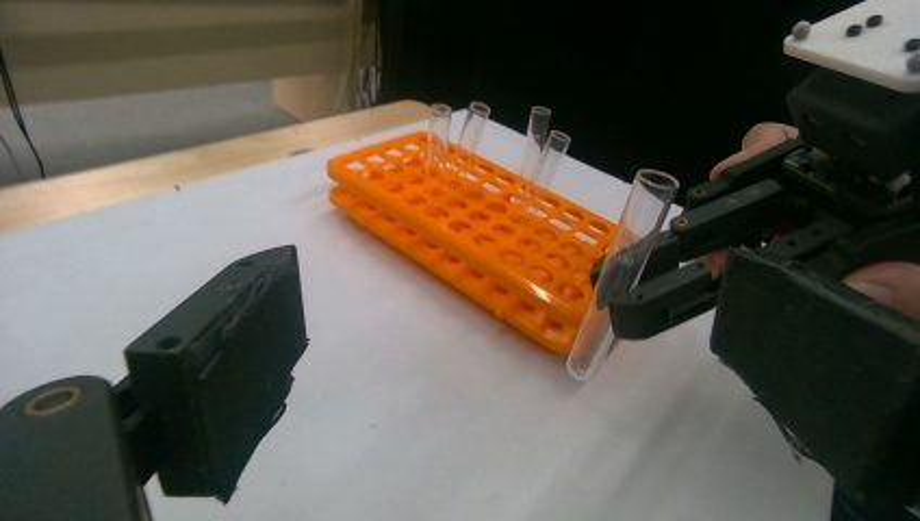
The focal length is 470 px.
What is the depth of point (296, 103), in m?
2.13
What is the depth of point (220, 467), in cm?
6.8
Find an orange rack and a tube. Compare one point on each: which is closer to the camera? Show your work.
Orange rack: at (515, 252), depth ≈ 32.2 cm
Tube: at (654, 192), depth ≈ 16.5 cm
Compare the depths: 16.5 < 32.2
Closer to the camera: tube
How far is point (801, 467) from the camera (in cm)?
27.6
